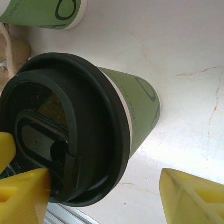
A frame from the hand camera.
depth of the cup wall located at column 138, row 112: 117 mm
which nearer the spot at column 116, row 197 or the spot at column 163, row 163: The spot at column 163, row 163
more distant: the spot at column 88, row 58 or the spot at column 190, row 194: The spot at column 88, row 58
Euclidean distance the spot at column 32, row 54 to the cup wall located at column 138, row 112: 221 mm
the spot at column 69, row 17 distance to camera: 197 mm
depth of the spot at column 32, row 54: 268 mm
